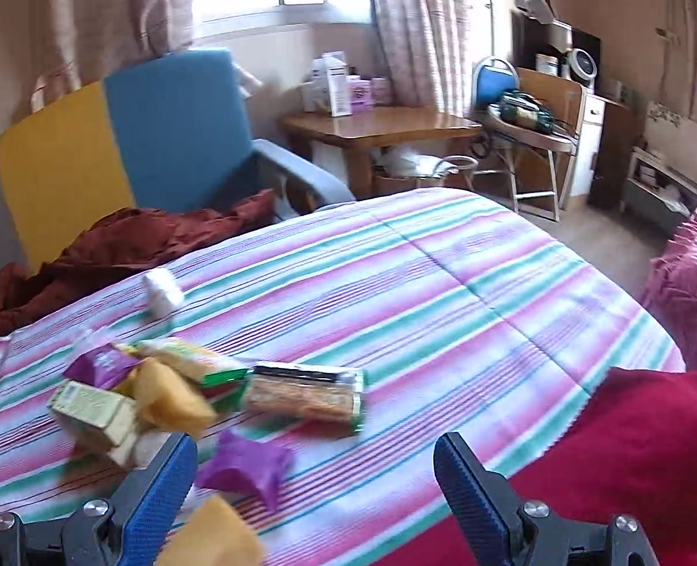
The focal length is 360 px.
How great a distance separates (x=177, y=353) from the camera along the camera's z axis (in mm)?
289

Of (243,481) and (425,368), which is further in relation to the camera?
(425,368)

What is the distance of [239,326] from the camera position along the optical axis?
0.373m

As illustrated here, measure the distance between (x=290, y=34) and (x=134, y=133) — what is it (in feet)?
2.407

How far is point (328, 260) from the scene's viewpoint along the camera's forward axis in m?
0.465

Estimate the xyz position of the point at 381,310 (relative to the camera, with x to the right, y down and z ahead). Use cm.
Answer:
(3.6, 3.0, 38.3)

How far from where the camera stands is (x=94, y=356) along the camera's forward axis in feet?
0.769

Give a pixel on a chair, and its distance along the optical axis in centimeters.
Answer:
(103, 147), 75.6 centimeters

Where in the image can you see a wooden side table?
(374,127)

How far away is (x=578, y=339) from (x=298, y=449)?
31.9 cm

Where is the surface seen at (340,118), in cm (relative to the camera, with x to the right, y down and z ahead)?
(-1.7, -57.0, 113.1)

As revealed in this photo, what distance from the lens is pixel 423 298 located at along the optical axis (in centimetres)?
39.7

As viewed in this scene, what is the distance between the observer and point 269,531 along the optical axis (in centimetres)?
19.7

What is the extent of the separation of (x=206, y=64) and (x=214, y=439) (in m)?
1.017

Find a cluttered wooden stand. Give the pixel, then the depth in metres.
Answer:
(535, 113), 1.342 metres

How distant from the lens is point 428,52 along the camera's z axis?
3.769 ft

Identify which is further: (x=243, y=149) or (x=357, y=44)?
(x=357, y=44)

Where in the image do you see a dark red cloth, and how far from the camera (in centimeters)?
[121,252], 53.3 centimeters

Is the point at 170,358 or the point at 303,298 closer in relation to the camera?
the point at 170,358

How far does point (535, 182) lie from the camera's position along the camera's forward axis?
5.664 ft

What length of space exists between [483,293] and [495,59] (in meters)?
1.770
